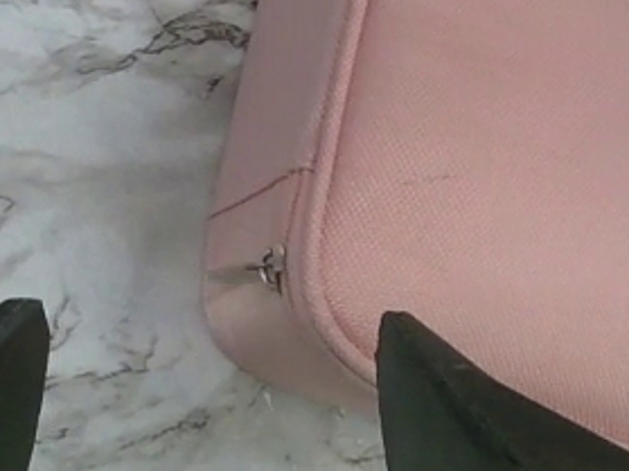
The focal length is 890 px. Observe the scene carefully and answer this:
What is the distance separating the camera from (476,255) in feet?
0.739

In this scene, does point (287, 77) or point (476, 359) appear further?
point (287, 77)

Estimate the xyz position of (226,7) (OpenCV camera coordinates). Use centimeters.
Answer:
(-3.2, -8.3, 32.0)

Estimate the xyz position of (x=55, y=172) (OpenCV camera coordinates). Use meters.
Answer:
(-0.086, -0.021, 0.286)

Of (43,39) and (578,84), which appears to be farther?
(43,39)

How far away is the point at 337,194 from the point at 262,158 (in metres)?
0.043

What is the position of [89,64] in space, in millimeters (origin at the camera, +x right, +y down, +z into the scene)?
(-77, -59, 296)

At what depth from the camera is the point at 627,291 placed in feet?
0.793

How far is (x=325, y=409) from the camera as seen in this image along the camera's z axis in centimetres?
31.4

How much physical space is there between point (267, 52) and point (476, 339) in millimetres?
115

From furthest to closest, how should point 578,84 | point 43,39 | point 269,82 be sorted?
point 43,39 → point 269,82 → point 578,84

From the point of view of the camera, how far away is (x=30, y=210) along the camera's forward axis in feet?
0.924

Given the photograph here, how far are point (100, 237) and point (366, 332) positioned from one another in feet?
0.379

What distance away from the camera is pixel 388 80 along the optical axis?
22.6 cm

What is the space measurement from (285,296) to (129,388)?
9.3 centimetres

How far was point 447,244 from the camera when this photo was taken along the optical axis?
22.3cm

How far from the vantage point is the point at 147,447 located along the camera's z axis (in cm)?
28.7

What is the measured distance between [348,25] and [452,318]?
0.079 metres

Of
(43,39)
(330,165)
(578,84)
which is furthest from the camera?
(43,39)

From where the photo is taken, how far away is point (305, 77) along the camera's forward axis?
240 millimetres

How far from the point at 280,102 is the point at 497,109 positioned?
60 millimetres

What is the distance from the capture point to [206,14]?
0.317 m

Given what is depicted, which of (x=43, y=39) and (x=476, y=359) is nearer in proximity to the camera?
(x=476, y=359)
